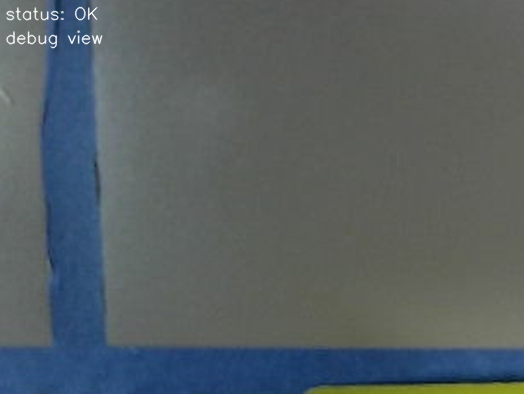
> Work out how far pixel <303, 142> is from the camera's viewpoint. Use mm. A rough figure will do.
150 millimeters
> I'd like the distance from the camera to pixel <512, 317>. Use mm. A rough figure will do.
151 millimeters
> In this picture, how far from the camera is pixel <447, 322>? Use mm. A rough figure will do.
152 millimeters
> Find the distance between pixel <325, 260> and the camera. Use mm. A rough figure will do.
153 millimeters
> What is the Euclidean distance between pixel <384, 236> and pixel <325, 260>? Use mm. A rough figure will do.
12 millimeters
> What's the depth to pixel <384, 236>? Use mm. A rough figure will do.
151 millimeters
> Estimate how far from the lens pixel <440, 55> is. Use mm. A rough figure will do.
144 millimeters
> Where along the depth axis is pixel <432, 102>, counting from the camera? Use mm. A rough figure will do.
146 millimeters
